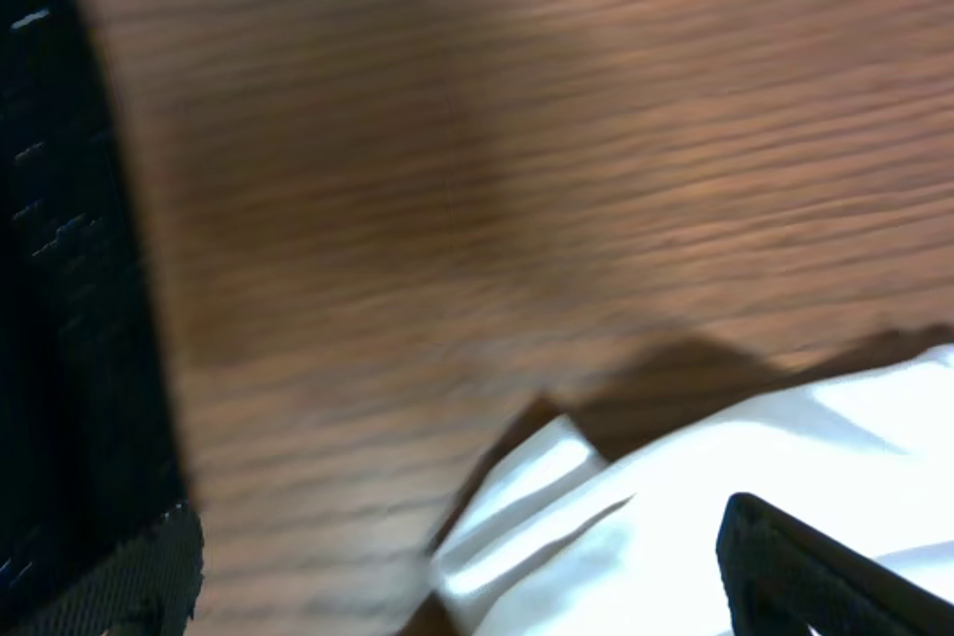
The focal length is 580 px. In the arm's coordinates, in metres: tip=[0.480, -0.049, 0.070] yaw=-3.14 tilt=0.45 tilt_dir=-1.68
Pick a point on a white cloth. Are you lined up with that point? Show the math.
White cloth: at (576, 556)
Going straight down, the gripper lands at: (431, 432)
Gap right in the image ≈ 0.042 m
Gap up in the image ≈ -0.034 m
Image right, in the arm's axes = (cos(yaw), sin(yaw)) = (cos(-3.14), sin(-3.14)) = (-1.000, -0.002)
Image up, in the arm's axes = (-sin(yaw), cos(yaw)) = (0.002, -1.000)
Move = gap right × image right + gap up × image up = 0.042 × (-1.000, -0.002) + (-0.034) × (0.002, -1.000) = (-0.042, 0.034) m
Target = tip + move = (0.480, -0.049) + (-0.042, 0.034) = (0.438, -0.015) m
Distance to move = √((-0.042)² + 0.034²) = 0.054 m
Lined up (within 0.02 m)? 0.054 ≥ 0.02, so no
